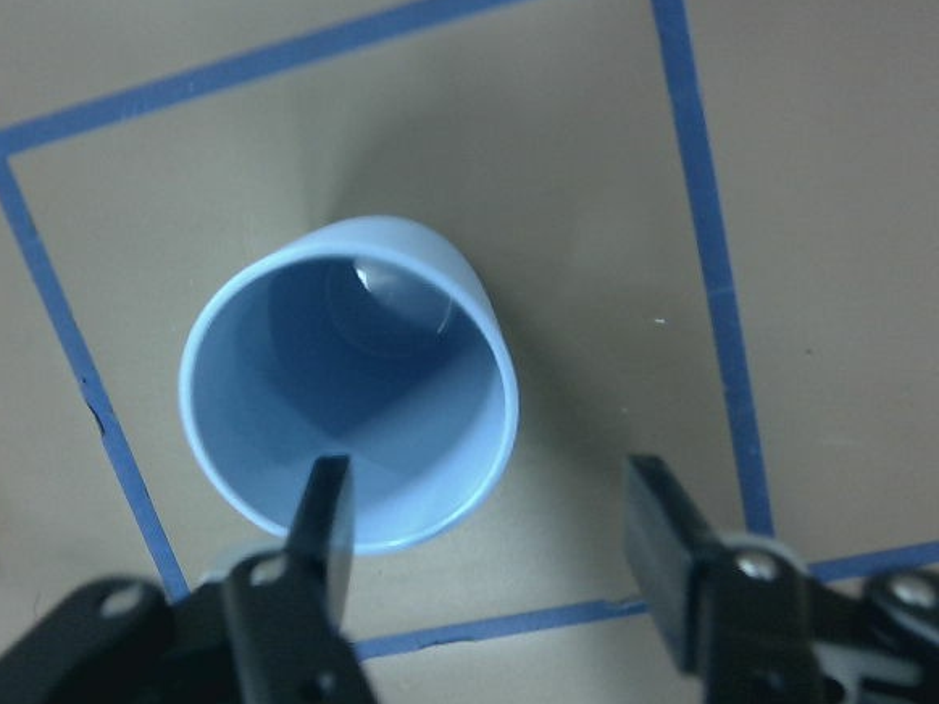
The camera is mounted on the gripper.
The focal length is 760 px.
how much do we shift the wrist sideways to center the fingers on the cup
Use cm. left: 4.4
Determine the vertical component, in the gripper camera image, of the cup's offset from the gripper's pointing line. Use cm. up: 0.3
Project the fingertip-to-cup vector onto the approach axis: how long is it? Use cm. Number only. 12.2
